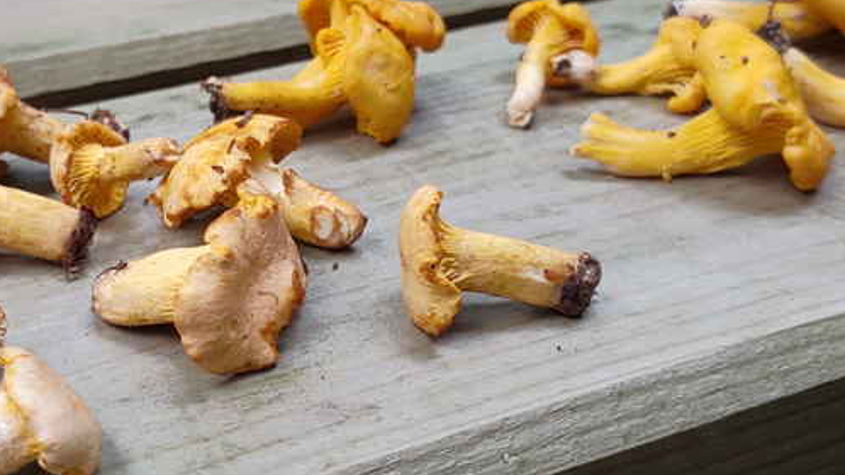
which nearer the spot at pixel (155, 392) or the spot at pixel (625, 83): the spot at pixel (155, 392)
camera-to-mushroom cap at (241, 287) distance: 0.325 m
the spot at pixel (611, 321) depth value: 0.341 m
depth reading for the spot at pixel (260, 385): 0.327 m
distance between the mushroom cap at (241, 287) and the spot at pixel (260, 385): 0.022 m
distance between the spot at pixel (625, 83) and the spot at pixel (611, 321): 0.125 m
